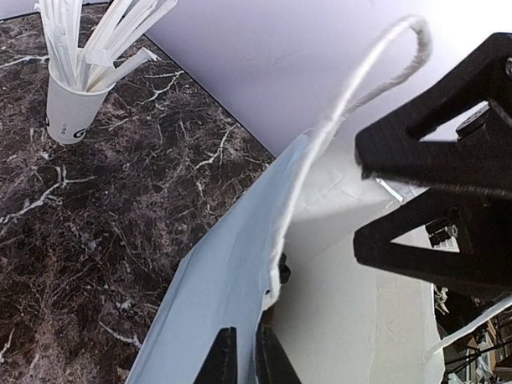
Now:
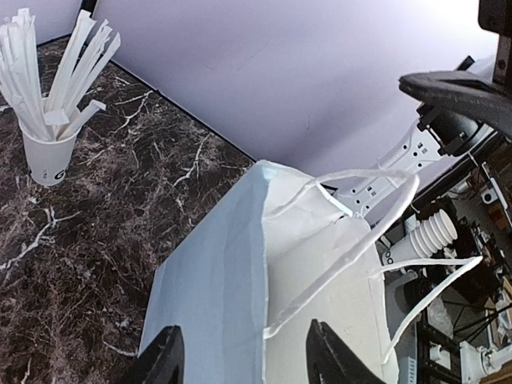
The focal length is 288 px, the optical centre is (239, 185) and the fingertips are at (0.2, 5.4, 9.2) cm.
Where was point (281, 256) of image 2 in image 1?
[316, 255]
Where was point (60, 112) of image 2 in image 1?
[104, 53]
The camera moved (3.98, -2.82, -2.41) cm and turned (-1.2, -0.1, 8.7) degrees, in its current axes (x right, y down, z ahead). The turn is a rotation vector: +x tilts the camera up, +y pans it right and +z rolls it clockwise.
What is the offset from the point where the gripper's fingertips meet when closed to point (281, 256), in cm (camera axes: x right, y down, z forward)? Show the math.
Match in image 1: (316, 255)
Lens distortion: small
With the camera's turn undone = (316, 255) rotated by (1.2, 0.1, -8.7) degrees = (325, 236)
Disparity in x = 325 - 281 = 44 px
Pixels from centre = 325 - 239 = 86 px
Depth = (focal length * move right - pixels from centre * move ahead) / disparity = (288 * 3.98 - 86 * (-2.41)) / 44 = (1146.24 - (-207.26)) / 44 = 1353.5 / 44 = 30.8 cm
Right of the camera: about 4.6 cm
Down from the camera: about 7.8 cm
Offset = (right, down, depth) - fingertips = (4.6, 7.8, 30.8) - (0.2, 5.4, 9.2) = (4.4, 2.4, 21.6) cm
Is that point where the fingertips would close? no
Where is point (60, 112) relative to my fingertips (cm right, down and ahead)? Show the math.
Match in image 1: (104, 53)
Lens distortion: too large to triangulate
Depth by eye: about 22.7 cm
Right of the camera: about -16.7 cm
Down from the camera: about -6.8 cm
Offset = (right, down, depth) - fingertips = (-16.7, -6.8, 22.7) - (0.2, 5.4, 9.2) = (-16.9, -12.2, 13.5) cm
Is that point where the fingertips would close? no
